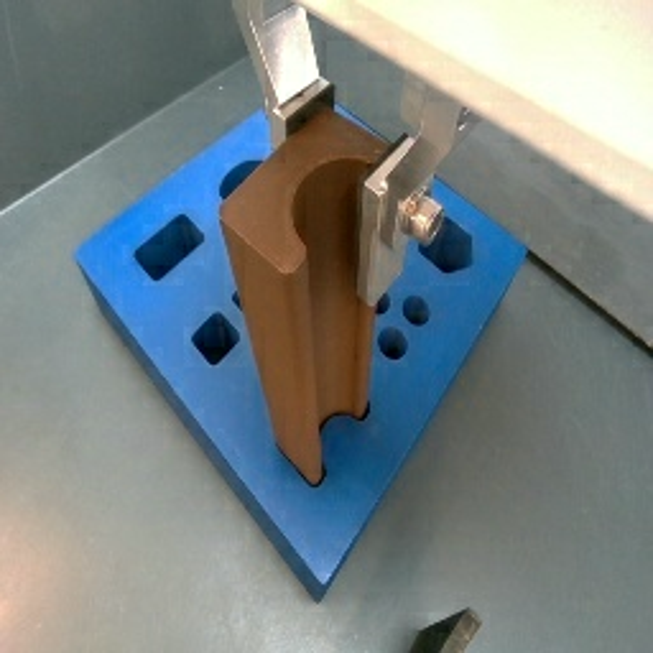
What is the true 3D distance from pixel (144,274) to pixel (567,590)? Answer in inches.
In the real scene, pixel (144,274) and pixel (567,590) are separated by 11.9 inches, point to point.
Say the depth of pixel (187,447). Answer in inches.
Pixel (187,447) has a depth from the camera of 10.4 inches.
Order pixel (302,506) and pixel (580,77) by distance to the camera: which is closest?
Of pixel (302,506) and pixel (580,77), the shallower in depth is pixel (580,77).
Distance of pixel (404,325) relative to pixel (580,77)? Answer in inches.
Between pixel (580,77) and pixel (404,325), the distance is 7.7 inches.
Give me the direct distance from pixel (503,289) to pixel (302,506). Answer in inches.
The vector from pixel (503,289) to pixel (302,506) has a length of 6.9 inches.
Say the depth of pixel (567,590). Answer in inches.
In camera coordinates, pixel (567,590) has a depth of 9.3 inches.
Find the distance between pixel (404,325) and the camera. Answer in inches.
From where the picture was taken, pixel (404,325) is about 10.0 inches away.
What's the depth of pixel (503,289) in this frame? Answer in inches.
The depth of pixel (503,289) is 10.7 inches.
